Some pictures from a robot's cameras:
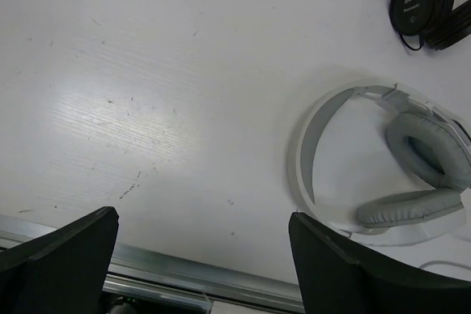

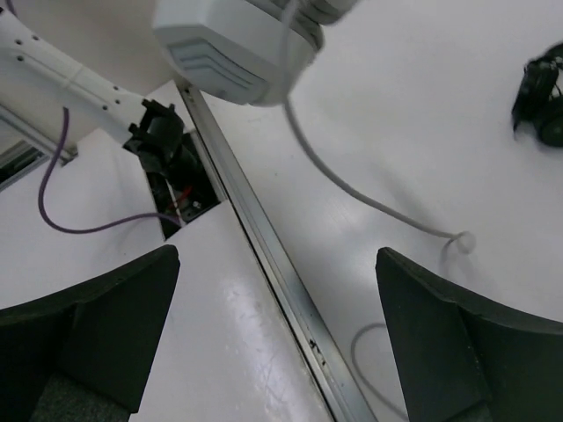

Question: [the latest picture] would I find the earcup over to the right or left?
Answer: Right.

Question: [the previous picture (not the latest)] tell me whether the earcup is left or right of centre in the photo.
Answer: Right.

